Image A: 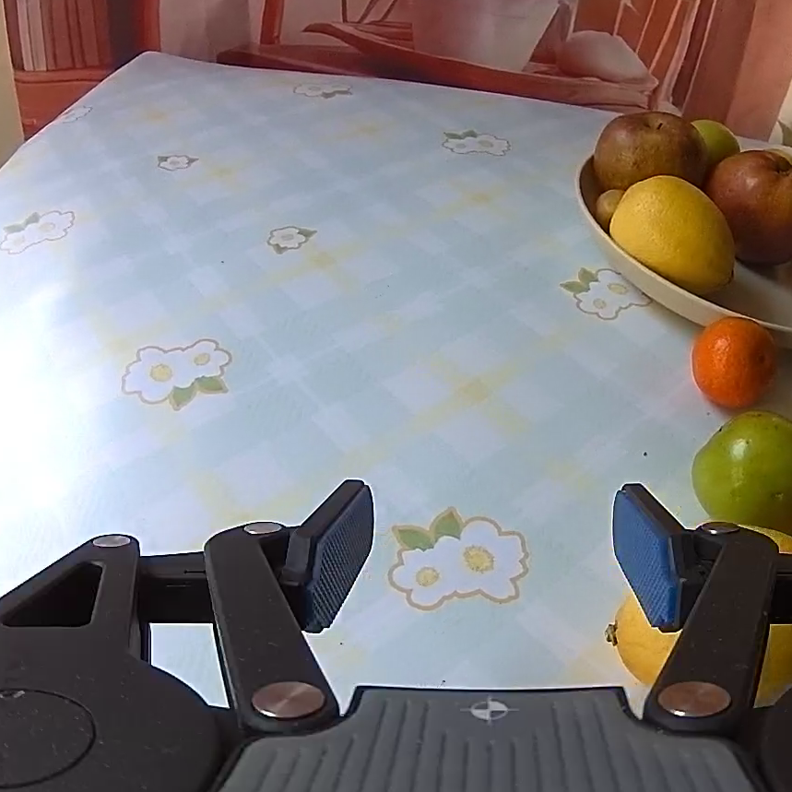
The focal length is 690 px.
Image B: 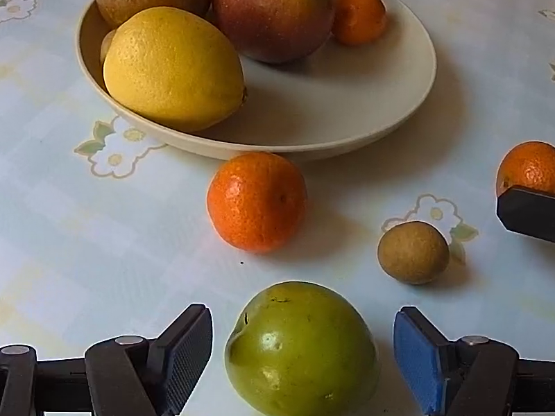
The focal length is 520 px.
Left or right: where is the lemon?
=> left
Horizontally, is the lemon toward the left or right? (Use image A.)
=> right
